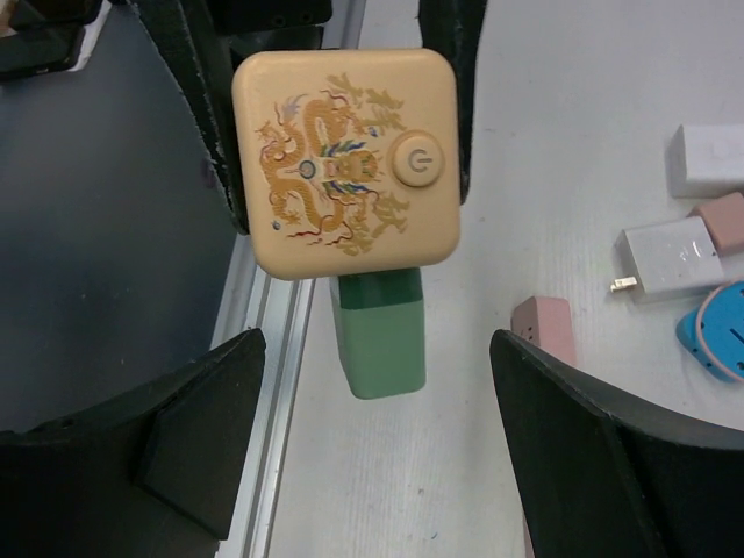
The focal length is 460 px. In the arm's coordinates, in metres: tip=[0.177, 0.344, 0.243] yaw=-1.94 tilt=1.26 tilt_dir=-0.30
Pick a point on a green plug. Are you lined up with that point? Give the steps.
Green plug: pixel (380, 334)
Where the gripper would land if lowered vertically: (377, 341)
Gap right in the image ~ 0.004 m
Gap up in the image ~ -0.001 m
Image right, in the arm's axes = (cos(yaw), sin(yaw)) = (cos(-1.94), sin(-1.94)) = (-0.361, -0.933)
Image up, in the arm's axes = (-sin(yaw), cos(yaw)) = (0.933, -0.361)
Move = gap right * image right + gap up * image up = 0.004 * (-0.361, -0.933) + (-0.001) * (0.933, -0.361) = (-0.002, -0.003) m
New position = tip + move = (0.177, 0.344) + (-0.002, -0.003) = (0.175, 0.341) m
Length of the move = sqrt((-0.002)**2 + (-0.003)**2) = 0.004 m
Lined up (within 0.02 m)? 0.004 < 0.02, so yes
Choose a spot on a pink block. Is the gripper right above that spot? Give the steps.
Pink block: pixel (544, 326)
Where the gripper would land if lowered vertically: (377, 341)
Gap right in the image ~ 0.078 m
Gap up in the image ~ 0.051 m
Image right, in the arm's axes = (cos(yaw), sin(yaw)) = (cos(-1.94), sin(-1.94)) = (-0.361, -0.933)
Image up, in the arm's axes = (-sin(yaw), cos(yaw)) = (0.933, -0.361)
Move = gap right * image right + gap up * image up = 0.078 * (-0.361, -0.933) + 0.051 * (0.933, -0.361) = (0.019, -0.091) m
New position = tip + move = (0.177, 0.344) + (0.019, -0.091) = (0.196, 0.253) m
Length of the move = sqrt(0.019**2 + (-0.091)**2) = 0.093 m
Lined up (within 0.02 m)? 0.093 >= 0.02, so no
